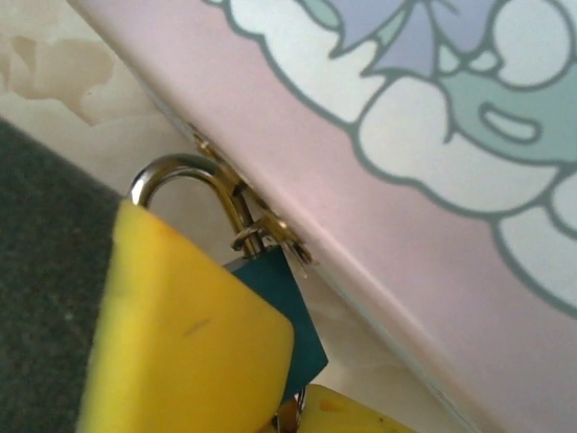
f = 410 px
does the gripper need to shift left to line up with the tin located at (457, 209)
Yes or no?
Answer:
No
